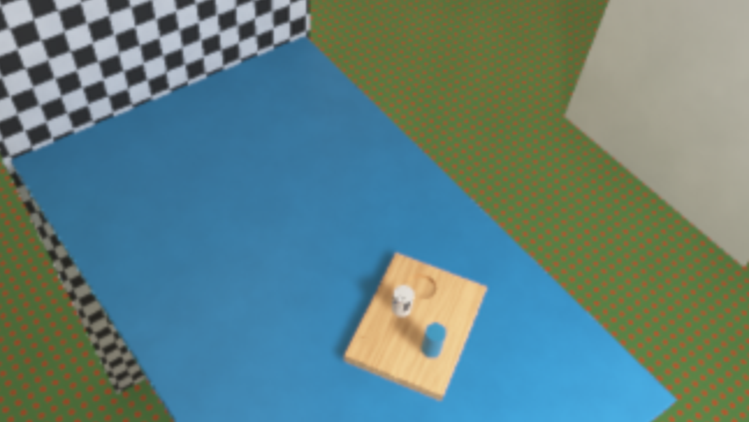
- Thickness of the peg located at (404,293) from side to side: 0.030 meters
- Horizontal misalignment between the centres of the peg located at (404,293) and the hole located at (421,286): 0.052 meters
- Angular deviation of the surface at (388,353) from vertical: 90°
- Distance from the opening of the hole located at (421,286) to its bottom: 0.010 meters
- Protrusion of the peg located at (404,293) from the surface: 0.040 meters
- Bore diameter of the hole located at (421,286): 0.048 meters
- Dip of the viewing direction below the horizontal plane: 51°
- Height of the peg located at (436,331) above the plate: 0.052 meters
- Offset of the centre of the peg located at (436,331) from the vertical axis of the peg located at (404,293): 0.081 meters
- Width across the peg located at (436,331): 0.030 meters
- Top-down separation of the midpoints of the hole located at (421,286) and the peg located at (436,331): 0.111 meters
